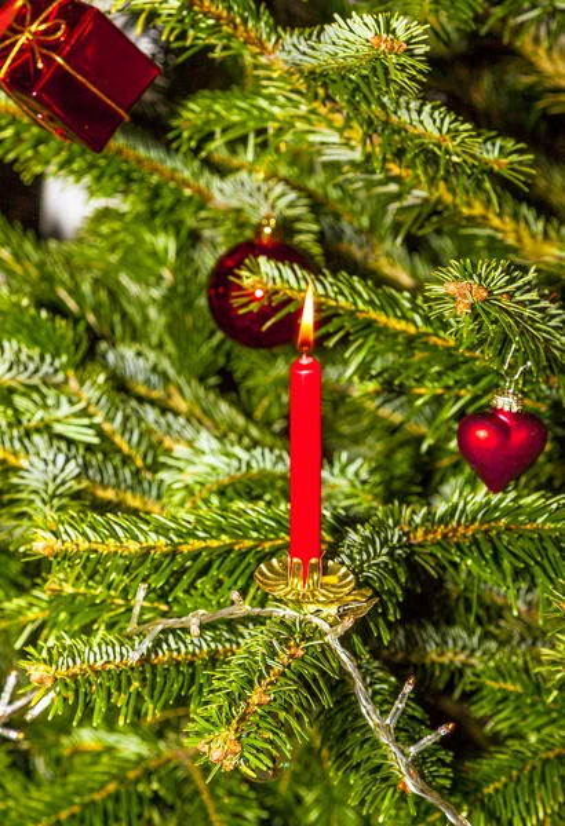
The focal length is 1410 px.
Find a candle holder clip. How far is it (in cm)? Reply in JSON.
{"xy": [312, 585], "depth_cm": 54.7}
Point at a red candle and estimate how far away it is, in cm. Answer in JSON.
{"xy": [306, 446], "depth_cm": 53.8}
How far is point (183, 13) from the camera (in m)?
0.626
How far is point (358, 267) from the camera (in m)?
0.831
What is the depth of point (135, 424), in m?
0.774
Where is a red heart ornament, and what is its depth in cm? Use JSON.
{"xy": [500, 445], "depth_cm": 58.6}
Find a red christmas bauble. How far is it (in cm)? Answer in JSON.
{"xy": [236, 292], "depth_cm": 68.7}
